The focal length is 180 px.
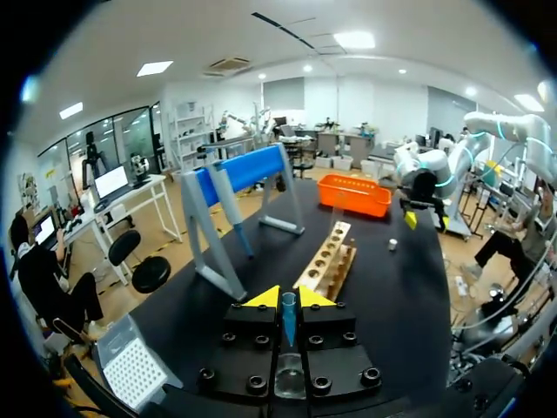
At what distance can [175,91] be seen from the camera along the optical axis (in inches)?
123.19

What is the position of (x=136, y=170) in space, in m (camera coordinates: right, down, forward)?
(-1.542, -0.487, 1.366)

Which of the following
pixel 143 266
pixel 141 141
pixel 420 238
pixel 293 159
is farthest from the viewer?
pixel 141 141

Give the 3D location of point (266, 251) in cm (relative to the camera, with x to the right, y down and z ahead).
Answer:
(-5.9, 9.4, 51.4)

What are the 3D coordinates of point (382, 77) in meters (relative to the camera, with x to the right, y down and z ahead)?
(2.562, -3.792, 3.428)

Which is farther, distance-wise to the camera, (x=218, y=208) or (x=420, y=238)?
(x=218, y=208)

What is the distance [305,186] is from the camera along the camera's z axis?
0.915 metres

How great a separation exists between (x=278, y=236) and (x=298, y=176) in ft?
9.073

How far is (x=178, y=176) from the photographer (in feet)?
11.697

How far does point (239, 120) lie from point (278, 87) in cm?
372.6

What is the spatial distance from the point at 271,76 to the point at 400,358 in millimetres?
6104

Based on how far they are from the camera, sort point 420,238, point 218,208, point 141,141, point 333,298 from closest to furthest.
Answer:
point 333,298
point 420,238
point 218,208
point 141,141

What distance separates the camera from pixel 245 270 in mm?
450

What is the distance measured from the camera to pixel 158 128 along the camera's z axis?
13.179 feet

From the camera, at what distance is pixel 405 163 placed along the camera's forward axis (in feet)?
1.631

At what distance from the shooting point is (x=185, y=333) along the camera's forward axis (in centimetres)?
28.3

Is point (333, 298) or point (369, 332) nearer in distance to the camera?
point (369, 332)

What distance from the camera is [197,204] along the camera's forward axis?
281 millimetres

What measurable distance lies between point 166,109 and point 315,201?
4689 millimetres

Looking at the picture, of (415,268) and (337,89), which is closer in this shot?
(415,268)

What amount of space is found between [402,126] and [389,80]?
137.1 centimetres

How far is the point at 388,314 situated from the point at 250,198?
2528 millimetres

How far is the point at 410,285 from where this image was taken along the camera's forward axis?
0.367 metres
